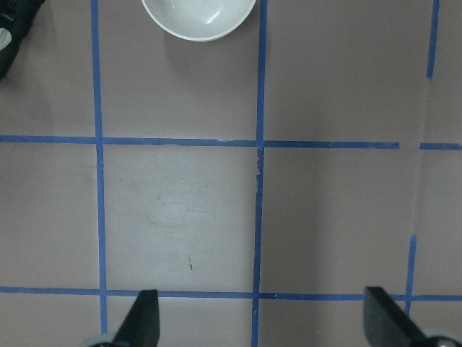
up or down in the cam view to aim at the bowl at (203,21)
up

Which way should the end effector shift to line up with the bowl at (203,21), left or right?
left

Tell me whether the jaws would still fall short of the bowl at (203,21) once pushed 400 millimetres along their axis.
no

